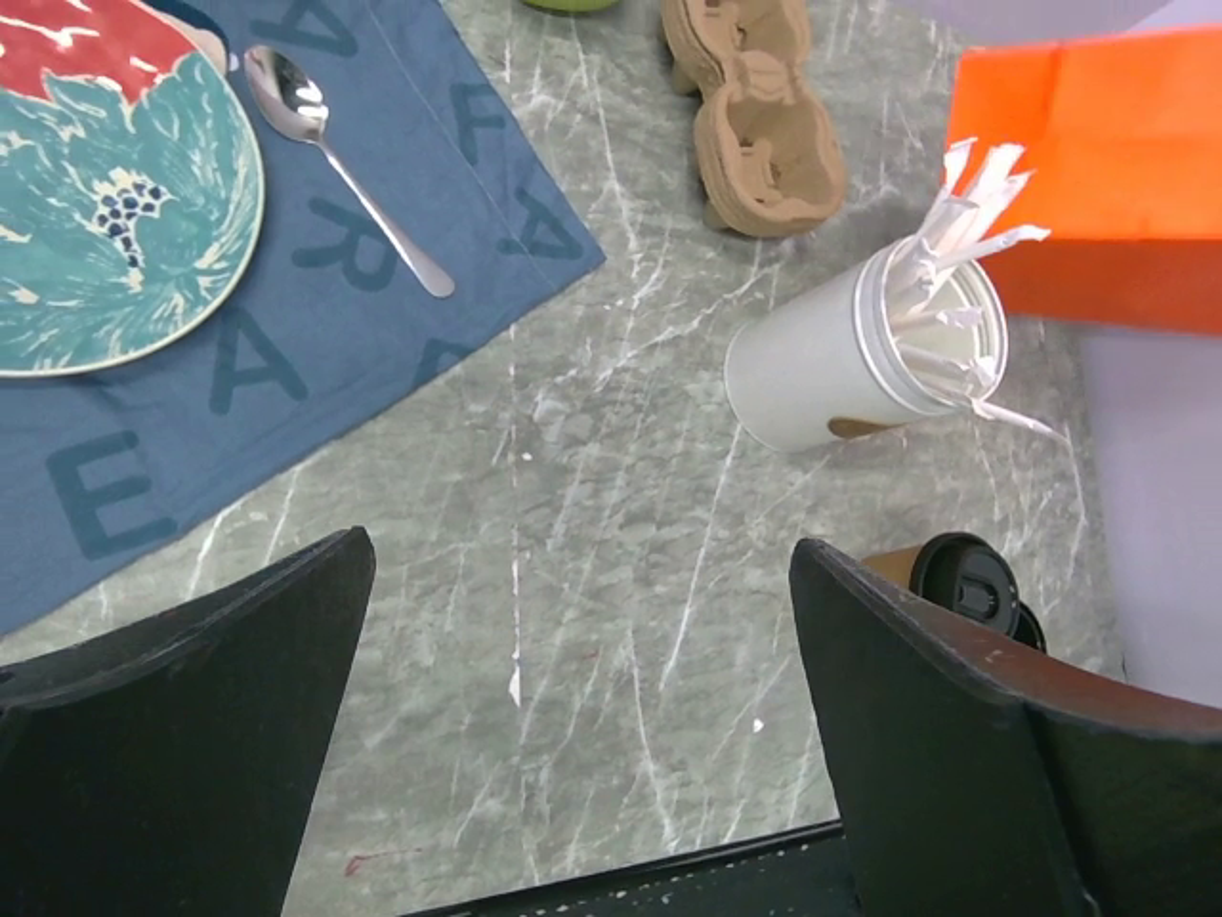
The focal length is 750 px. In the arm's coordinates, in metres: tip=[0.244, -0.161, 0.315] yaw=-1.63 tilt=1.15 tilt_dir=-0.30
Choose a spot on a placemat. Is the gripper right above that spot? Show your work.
Placemat: pixel (121, 457)
Spot straight below the gripper: (346, 592)
Gap right in the picture ≈ -0.115 m
Gap up in the picture ≈ 0.063 m
Picture right, in the arm's axes = (cos(yaw), sin(yaw)) = (cos(-1.63), sin(-1.63)) = (-0.059, -0.998)
Picture up, in the arm's axes = (-sin(yaw), cos(yaw)) = (0.998, -0.059)
Move = gap right × picture right + gap up × picture up = -0.115 × (-0.059, -0.998) + 0.063 × (0.998, -0.059) = (0.070, 0.111) m
New position = tip + move = (0.244, -0.161) + (0.070, 0.111) = (0.314, -0.050) m
Length of the move = √(0.070² + 0.111²) = 0.131 m
Lined up (within 0.02 m)? 0.131 ≥ 0.02, so no
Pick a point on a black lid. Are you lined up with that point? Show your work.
Black lid: pixel (961, 574)
Spot straight below the gripper: (346, 592)
Gap right in the picture ≈ 0.355 m
Gap up in the picture ≈ 0.019 m
Picture right, in the arm's axes = (cos(yaw), sin(yaw)) = (cos(-1.63), sin(-1.63)) = (-0.059, -0.998)
Picture up, in the arm's axes = (-sin(yaw), cos(yaw)) = (0.998, -0.059)
Move = gap right × picture right + gap up × picture up = 0.355 × (-0.059, -0.998) + 0.019 × (0.998, -0.059) = (-0.002, -0.355) m
New position = tip + move = (0.244, -0.161) + (-0.002, -0.355) = (0.242, -0.516) m
Length of the move = √((-0.002)² + (-0.355)²) = 0.355 m
Lined up (within 0.02 m)? 0.355 ≥ 0.02, so no
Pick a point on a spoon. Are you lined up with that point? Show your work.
Spoon: pixel (287, 94)
Spot straight below the gripper: (346, 592)
Gap right in the picture ≈ -0.060 m
Gap up in the picture ≈ 0.280 m
Picture right, in the arm's axes = (cos(yaw), sin(yaw)) = (cos(-1.63), sin(-1.63)) = (-0.059, -0.998)
Picture up, in the arm's axes = (-sin(yaw), cos(yaw)) = (0.998, -0.059)
Move = gap right × picture right + gap up × picture up = -0.060 × (-0.059, -0.998) + 0.280 × (0.998, -0.059) = (0.283, 0.043) m
New position = tip + move = (0.244, -0.161) + (0.283, 0.043) = (0.527, -0.118) m
Length of the move = √(0.283² + 0.043²) = 0.286 m
Lined up (within 0.02 m)? 0.286 ≥ 0.02, so no
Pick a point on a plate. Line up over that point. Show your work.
Plate: pixel (128, 148)
Spot straight below the gripper: (346, 592)
Gap right in the picture ≈ -0.132 m
Gap up in the picture ≈ 0.226 m
Picture right, in the arm's axes = (cos(yaw), sin(yaw)) = (cos(-1.63), sin(-1.63)) = (-0.059, -0.998)
Picture up, in the arm's axes = (-sin(yaw), cos(yaw)) = (0.998, -0.059)
Move = gap right × picture right + gap up × picture up = -0.132 × (-0.059, -0.998) + 0.226 × (0.998, -0.059) = (0.233, 0.118) m
New position = tip + move = (0.244, -0.161) + (0.233, 0.118) = (0.477, -0.043) m
Length of the move = √(0.233² + 0.118²) = 0.261 m
Lined up to begin with (within 0.02 m)? 0.261 ≥ 0.02, so no
